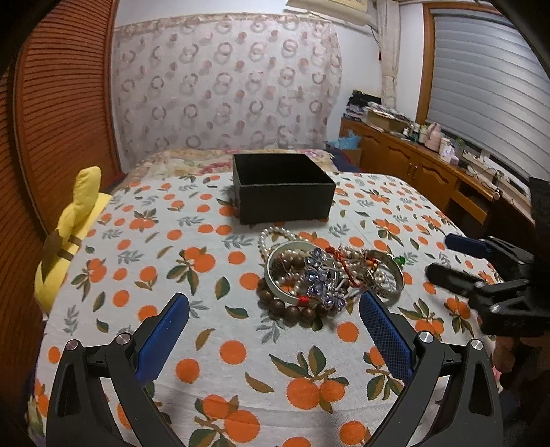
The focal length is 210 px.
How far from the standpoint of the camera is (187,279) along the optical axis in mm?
200

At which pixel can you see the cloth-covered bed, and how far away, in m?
(138, 275), 0.193 m

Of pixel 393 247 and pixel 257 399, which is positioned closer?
pixel 257 399

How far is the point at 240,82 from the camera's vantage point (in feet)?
5.344

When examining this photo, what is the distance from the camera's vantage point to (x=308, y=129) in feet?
6.771

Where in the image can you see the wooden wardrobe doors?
(62,103)

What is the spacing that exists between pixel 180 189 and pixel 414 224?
42.2 cm

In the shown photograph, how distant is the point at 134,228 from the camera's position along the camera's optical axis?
0.833 feet

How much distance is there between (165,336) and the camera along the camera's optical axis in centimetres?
7.8

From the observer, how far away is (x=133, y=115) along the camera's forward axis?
58.80 inches

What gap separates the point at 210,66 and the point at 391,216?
2062mm

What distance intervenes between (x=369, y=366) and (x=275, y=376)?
0.079 m

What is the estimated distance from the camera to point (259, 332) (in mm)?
164

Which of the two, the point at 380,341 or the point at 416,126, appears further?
the point at 416,126

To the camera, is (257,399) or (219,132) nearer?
(257,399)

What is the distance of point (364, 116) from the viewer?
1770 millimetres

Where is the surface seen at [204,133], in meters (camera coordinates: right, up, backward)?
(-0.707, 1.005, -1.856)

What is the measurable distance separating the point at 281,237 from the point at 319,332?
0.129 metres

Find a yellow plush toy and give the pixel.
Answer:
(72,227)

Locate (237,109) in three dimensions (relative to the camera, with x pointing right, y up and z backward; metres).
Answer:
(-0.366, 1.226, -1.797)
